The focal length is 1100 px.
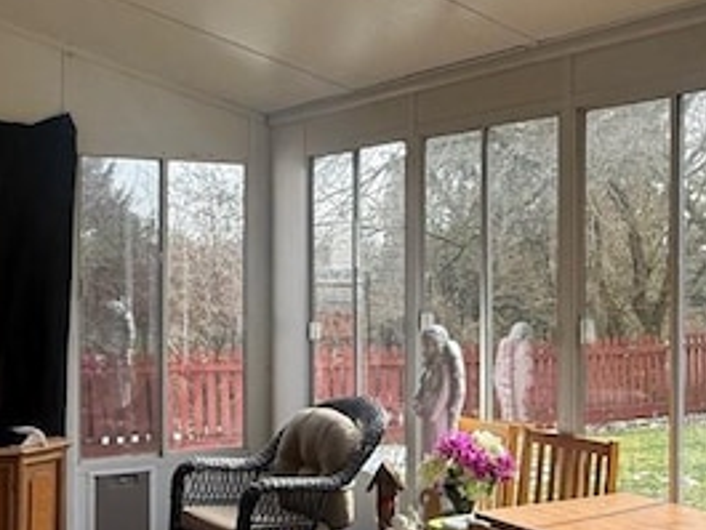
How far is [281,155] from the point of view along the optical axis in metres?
5.55

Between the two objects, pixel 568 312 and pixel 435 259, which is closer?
pixel 568 312

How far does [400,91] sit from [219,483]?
1855mm

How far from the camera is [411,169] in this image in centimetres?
463

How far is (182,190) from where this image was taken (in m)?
5.38

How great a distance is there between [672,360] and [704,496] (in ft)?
1.40

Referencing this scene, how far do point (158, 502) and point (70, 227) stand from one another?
4.50ft

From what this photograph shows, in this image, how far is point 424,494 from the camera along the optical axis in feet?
12.7

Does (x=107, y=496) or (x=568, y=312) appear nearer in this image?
(x=568, y=312)

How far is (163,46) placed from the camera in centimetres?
477

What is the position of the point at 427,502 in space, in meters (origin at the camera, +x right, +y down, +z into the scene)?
(0.26, 0.83, 3.84)

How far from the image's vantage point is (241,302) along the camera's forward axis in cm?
557

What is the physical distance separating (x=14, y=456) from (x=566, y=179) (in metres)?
2.48

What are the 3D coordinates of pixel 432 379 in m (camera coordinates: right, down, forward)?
(0.30, 0.43, 4.10)

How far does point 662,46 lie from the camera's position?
3.45m

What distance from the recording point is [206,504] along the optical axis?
15.5 ft

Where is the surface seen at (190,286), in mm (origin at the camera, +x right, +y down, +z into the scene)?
(-796, 104, 5413)

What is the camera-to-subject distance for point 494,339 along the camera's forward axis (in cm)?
423

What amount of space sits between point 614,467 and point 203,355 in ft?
8.24

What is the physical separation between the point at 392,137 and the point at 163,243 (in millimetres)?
1310
